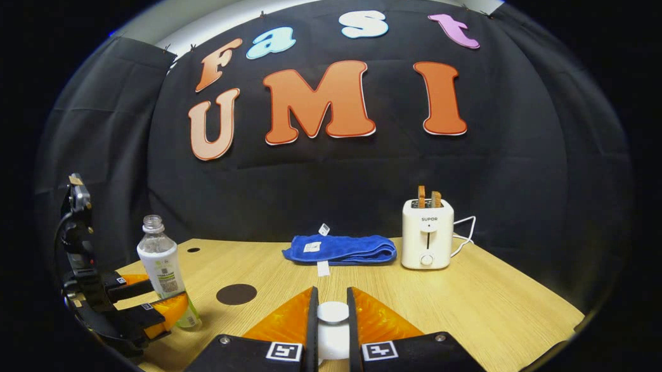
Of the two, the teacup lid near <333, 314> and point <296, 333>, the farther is the teacup lid near <333, 314>.
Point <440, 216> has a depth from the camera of three hundred fifty-one millimetres.
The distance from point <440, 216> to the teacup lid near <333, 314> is three hundred twenty-seven millimetres.
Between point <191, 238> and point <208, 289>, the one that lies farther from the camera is point <191, 238>.
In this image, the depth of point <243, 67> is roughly six hundred forty-two millimetres.
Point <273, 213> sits six hundred forty-seven millimetres from the camera.
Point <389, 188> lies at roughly five hundred seventy-one millimetres from the camera.
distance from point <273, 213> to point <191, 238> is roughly four hundred seventy-four millimetres
